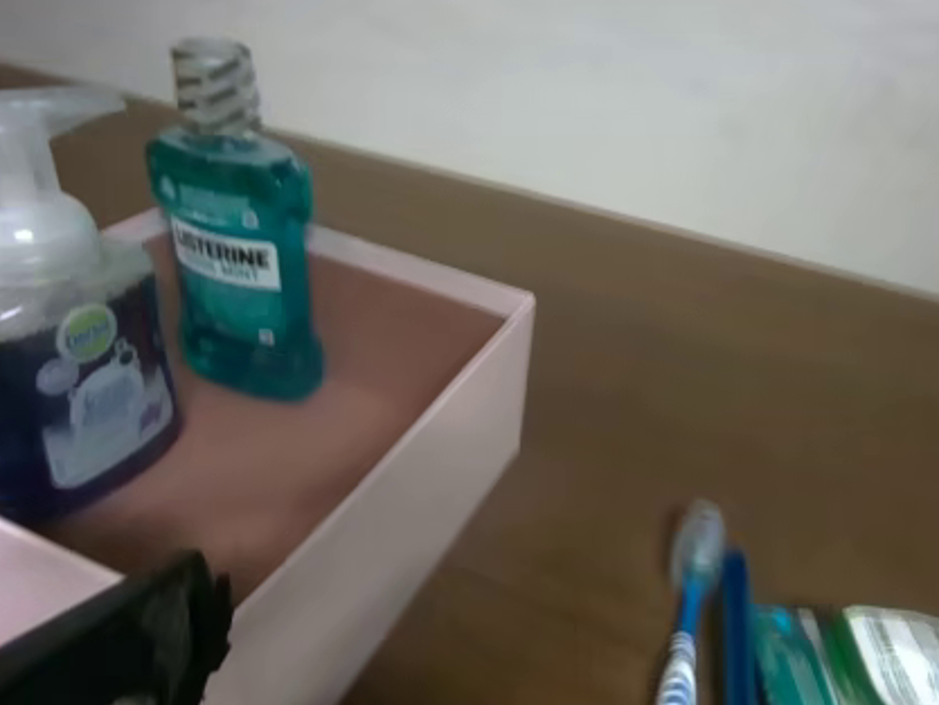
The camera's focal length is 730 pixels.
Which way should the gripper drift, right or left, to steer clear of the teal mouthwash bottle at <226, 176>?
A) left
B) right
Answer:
B
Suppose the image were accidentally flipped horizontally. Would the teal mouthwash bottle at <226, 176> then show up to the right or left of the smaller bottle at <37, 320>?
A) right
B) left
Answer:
B
